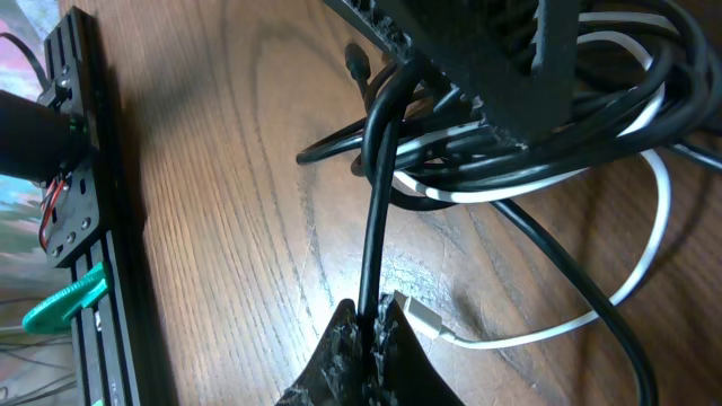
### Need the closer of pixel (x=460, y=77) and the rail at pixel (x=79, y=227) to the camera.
pixel (x=460, y=77)

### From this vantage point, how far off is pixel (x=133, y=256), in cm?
26.9

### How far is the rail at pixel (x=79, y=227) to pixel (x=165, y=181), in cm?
6.9

